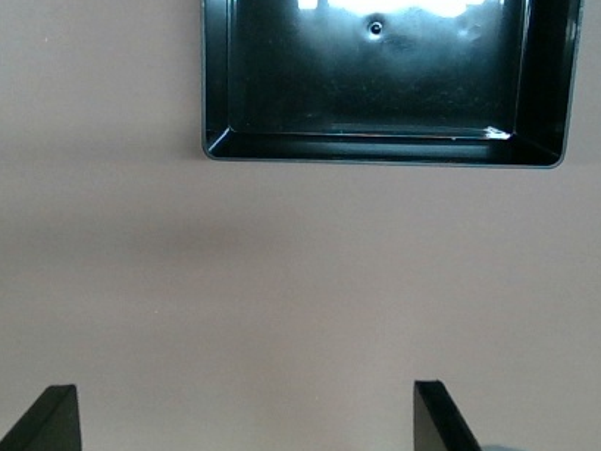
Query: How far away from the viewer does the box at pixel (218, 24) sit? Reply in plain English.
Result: Approximately 535 mm.
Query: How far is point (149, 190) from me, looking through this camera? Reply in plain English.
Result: It's roughly 621 mm from the lens.
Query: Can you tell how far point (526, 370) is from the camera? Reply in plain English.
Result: Looks like 674 mm.
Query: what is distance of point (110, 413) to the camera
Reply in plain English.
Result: Depth: 707 mm.
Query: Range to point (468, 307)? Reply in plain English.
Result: It's about 652 mm away.
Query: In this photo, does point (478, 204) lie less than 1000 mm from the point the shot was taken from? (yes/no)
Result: yes
